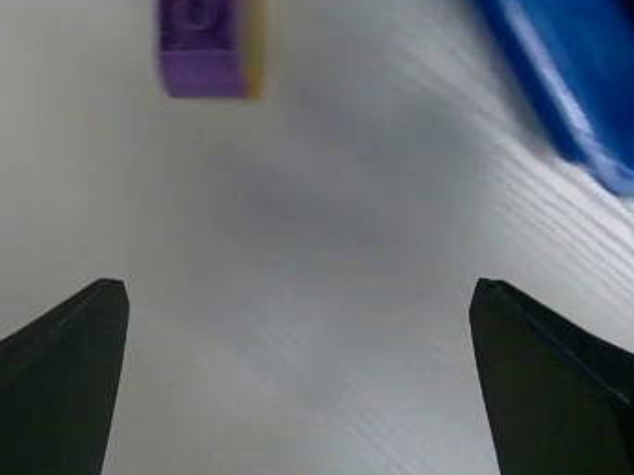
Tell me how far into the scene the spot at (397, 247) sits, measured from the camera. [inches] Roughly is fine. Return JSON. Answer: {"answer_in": 12}
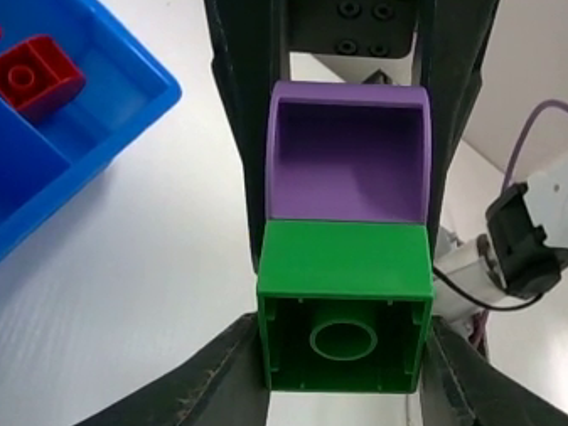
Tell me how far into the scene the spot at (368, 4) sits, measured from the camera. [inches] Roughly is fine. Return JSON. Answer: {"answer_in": 7}
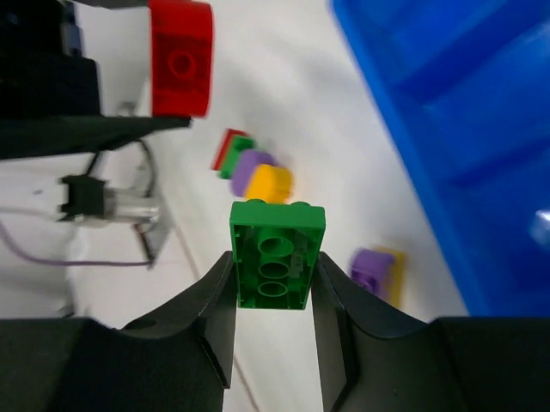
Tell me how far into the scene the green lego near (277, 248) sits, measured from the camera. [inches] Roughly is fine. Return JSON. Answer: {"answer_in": 5}
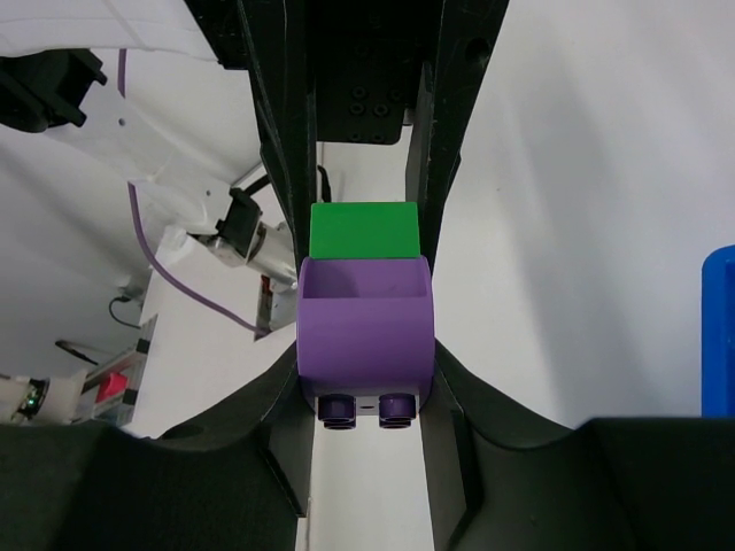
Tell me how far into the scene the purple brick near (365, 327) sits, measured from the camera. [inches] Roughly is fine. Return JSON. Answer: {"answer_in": 4}
